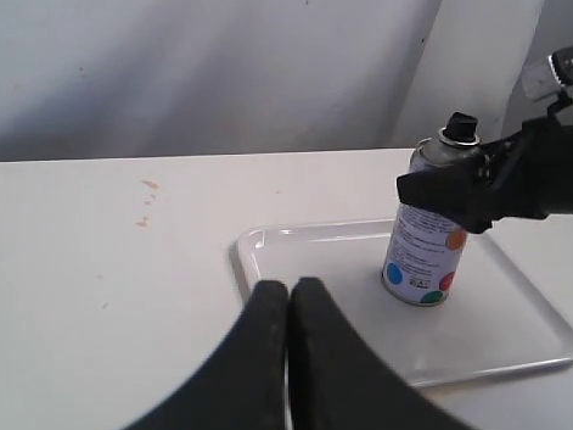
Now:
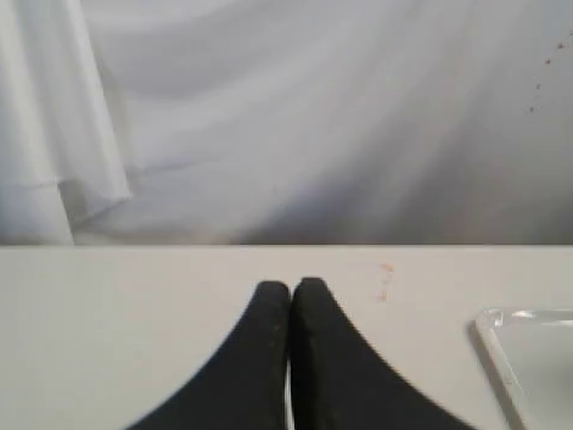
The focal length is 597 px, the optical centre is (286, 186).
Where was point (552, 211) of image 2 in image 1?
[322, 109]
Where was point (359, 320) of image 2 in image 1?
[115, 251]
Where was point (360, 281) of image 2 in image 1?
[120, 202]
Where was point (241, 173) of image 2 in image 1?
out of view
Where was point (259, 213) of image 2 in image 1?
out of view
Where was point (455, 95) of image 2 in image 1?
out of view
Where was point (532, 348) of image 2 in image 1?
[294, 265]
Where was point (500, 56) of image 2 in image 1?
out of view
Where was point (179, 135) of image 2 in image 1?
out of view
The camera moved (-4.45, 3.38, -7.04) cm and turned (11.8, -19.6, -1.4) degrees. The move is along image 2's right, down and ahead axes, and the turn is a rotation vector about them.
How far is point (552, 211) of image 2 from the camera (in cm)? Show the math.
In image 1: (322, 109)
Lens distortion: small
With the camera's turn undone = (322, 109) rotated by (-11.8, 19.6, 1.4) degrees = (540, 236)
Disparity in y = 236 − 211 = 25 px
Pixels from centre = 236 − 186 = 50 px
Depth = (focal length × move down − pixels from centre × move ahead) ÷ disparity = (597 × 3.38 − 50 × (-7.04)) ÷ 25 = (2017.86 − (-352)) ÷ 25 = 2369.86 ÷ 25 = 94.8 cm
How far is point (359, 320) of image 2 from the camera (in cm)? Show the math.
In image 1: (115, 251)
Lens distortion: small
With the camera's turn undone = (115, 251) rotated by (-11.8, 19.6, 1.4) degrees = (319, 374)
Disparity in y = 374 − 320 = 54 px
Pixels from centre = 374 − 186 = 188 px
Depth = (focal length × move down − pixels from centre × move ahead) ÷ disparity = (597 × 3.38 − 188 × (-7.04)) ÷ 54 = (2017.86 − (-1323.52)) ÷ 54 = 3341.38 ÷ 54 = 61.9 cm
